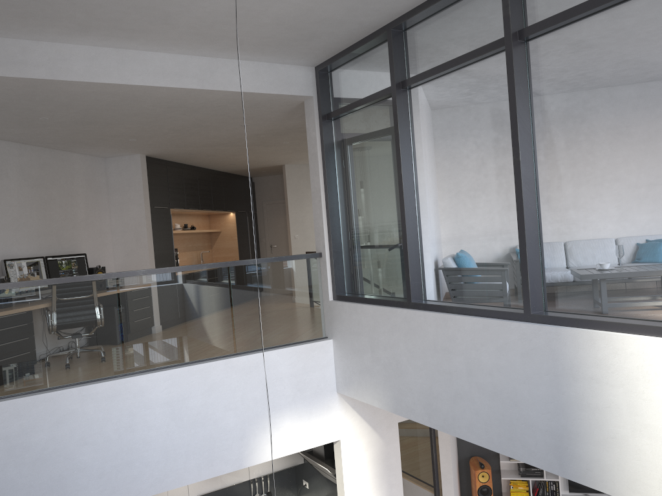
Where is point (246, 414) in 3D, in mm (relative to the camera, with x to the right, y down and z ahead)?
(-797, 1578, 5414)

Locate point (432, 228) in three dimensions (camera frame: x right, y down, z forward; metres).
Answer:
(0.83, -0.16, 4.71)

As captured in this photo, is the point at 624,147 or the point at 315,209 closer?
the point at 624,147

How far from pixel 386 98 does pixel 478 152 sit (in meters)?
1.23

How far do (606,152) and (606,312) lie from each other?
0.95 metres

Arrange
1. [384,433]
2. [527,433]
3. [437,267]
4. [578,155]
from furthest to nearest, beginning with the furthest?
[384,433]
[437,267]
[527,433]
[578,155]

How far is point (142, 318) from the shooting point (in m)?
5.04

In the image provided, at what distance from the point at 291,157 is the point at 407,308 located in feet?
19.6

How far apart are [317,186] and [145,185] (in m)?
3.80

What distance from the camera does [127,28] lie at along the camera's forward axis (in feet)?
14.6

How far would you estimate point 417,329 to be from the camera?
4710mm

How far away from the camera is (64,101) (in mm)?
5313

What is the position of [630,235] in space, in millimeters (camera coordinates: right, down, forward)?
(1705, -72, 3263)

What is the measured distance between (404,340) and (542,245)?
1556mm

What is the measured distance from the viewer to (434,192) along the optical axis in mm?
4645

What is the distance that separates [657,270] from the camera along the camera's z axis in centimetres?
315

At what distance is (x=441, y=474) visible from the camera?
297 inches

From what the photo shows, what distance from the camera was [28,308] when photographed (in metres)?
4.58

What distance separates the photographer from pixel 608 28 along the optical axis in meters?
3.27

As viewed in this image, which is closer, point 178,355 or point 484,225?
point 484,225

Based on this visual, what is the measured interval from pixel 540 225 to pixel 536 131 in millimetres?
614

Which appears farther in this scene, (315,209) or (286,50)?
(315,209)

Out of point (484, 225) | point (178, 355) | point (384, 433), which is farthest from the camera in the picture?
point (384, 433)
